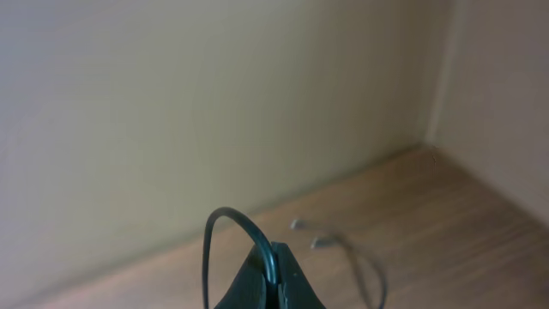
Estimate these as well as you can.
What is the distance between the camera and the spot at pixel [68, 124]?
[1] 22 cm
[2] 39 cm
2
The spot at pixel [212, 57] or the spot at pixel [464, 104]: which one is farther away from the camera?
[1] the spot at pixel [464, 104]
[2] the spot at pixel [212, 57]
1
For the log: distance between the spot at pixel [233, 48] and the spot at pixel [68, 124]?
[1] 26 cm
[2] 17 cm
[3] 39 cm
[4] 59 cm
1
